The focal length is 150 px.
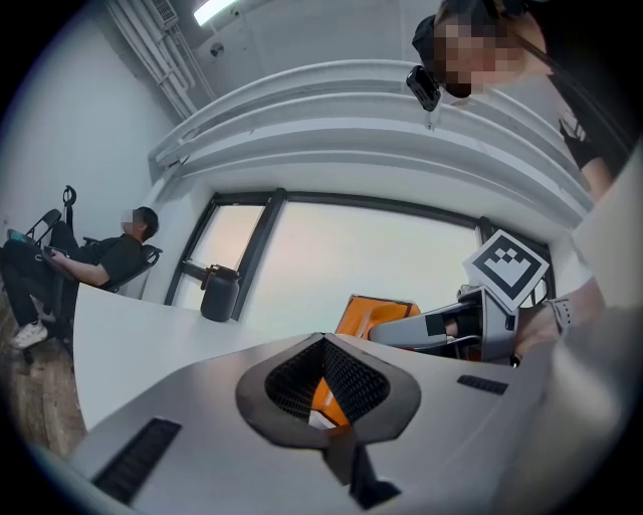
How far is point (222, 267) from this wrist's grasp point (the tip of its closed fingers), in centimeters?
63.9

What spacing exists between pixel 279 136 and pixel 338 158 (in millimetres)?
530

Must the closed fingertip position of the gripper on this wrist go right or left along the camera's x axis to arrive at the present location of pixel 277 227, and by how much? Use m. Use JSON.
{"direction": "left", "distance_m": 0.379}

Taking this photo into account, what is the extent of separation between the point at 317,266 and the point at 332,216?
404 mm

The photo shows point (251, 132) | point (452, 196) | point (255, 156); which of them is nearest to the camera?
point (452, 196)

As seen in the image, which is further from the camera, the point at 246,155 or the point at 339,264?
the point at 246,155

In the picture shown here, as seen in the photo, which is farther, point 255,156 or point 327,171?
point 255,156

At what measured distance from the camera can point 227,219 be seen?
1.371 m

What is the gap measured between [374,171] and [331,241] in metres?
0.548

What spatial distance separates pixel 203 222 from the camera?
138.7 centimetres

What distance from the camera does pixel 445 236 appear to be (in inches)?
35.48

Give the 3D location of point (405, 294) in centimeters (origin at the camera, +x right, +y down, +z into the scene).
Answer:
(51.0, 22.4, 84.9)

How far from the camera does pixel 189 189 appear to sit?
122.6 centimetres

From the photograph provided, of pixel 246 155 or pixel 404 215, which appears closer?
pixel 404 215

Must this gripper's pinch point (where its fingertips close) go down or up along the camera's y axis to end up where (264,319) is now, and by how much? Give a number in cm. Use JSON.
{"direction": "down", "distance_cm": 38.3}

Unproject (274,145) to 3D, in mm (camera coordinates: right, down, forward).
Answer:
(-392, -930, 1058)

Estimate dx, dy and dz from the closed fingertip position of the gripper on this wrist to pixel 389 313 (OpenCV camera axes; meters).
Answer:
(0.074, 0.015, 0.060)

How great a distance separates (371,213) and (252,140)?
116.5cm

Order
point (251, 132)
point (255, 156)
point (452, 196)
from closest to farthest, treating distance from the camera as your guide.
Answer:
1. point (452, 196)
2. point (251, 132)
3. point (255, 156)

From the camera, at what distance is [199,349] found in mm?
277

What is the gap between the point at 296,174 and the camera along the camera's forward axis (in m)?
1.034

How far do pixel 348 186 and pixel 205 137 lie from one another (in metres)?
1.385

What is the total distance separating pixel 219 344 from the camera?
0.351m

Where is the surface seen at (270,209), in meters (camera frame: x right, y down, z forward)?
(-0.422, -0.394, 1.179)

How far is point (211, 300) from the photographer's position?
0.513 m

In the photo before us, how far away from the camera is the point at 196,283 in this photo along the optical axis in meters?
1.194

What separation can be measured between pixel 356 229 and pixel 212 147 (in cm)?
163.5
